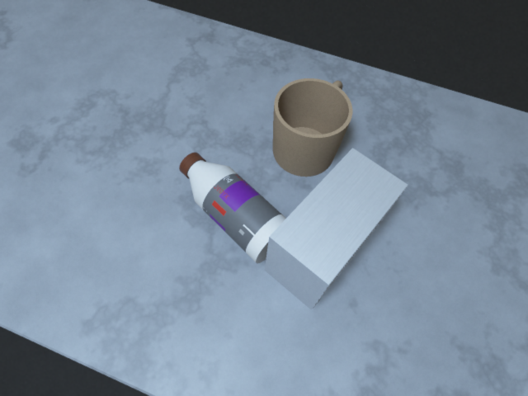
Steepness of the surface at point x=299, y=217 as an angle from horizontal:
0 deg
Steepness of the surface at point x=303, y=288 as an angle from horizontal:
90 deg
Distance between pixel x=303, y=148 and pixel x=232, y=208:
10.6 centimeters
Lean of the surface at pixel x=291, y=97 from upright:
2 deg
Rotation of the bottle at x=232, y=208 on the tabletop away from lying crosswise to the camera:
45 deg
